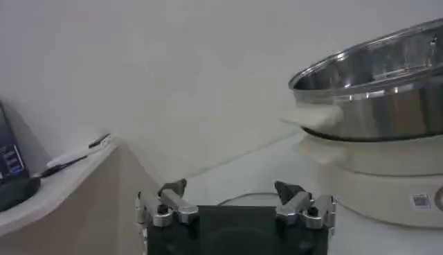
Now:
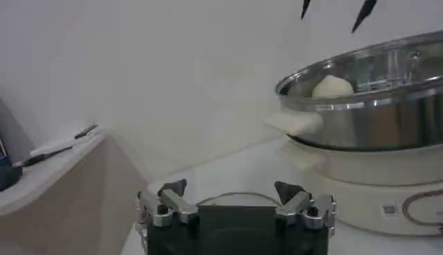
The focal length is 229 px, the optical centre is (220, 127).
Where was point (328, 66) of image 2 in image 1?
[342, 58]
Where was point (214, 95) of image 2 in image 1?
[223, 96]
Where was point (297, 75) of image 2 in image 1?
[310, 69]
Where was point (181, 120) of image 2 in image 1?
[192, 123]
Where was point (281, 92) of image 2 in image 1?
[295, 87]
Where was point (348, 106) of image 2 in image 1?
[368, 95]
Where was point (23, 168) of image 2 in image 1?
[41, 179]
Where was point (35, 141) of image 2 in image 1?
[51, 151]
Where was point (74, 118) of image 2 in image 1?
[87, 127]
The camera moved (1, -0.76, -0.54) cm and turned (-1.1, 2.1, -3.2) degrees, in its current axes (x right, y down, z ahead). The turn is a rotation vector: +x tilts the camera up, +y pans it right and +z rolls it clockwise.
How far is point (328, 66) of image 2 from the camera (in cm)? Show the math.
In image 1: (342, 58)
Lens distortion: small
Corrected for the turn = (342, 58) rotated by (1.1, -2.1, 3.2) degrees = (336, 61)
Disparity in x = 336 - 328 = 8 px, too small to triangulate
Depth ≈ 47.6 cm
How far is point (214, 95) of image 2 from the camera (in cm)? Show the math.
In image 1: (223, 96)
Lens distortion: small
Corrected for the turn = (223, 96) rotated by (1.1, -2.1, 3.2) degrees = (216, 91)
Disparity in y = 91 - 95 = -4 px, too small to triangulate
Depth ≈ 68.3 cm
